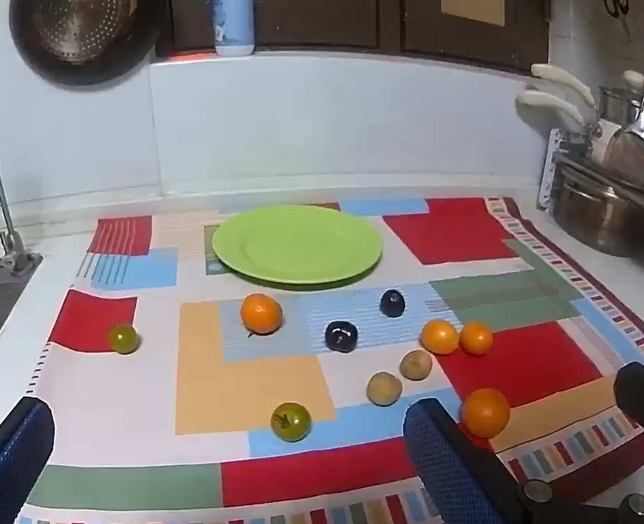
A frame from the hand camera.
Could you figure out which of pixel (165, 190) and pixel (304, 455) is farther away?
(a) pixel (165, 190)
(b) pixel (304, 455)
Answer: (a)
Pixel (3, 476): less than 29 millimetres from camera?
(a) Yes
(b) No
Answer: (b)
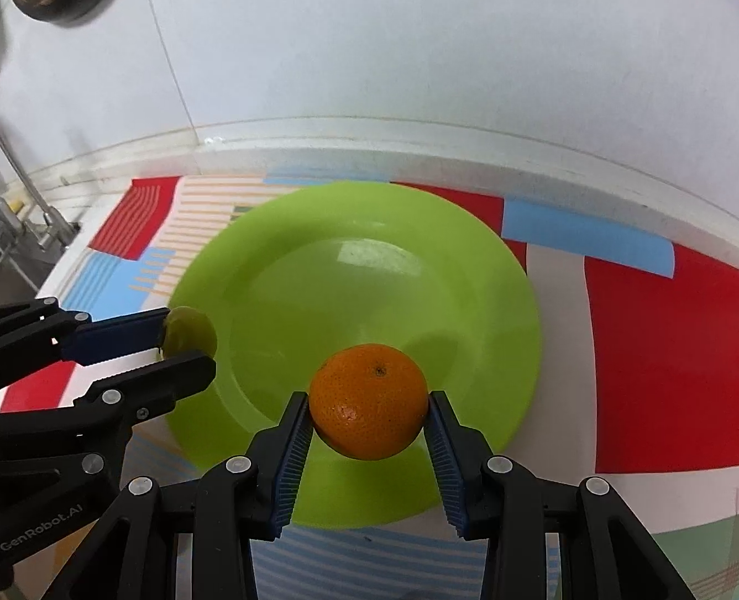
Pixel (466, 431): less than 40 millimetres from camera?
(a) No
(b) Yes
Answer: (a)
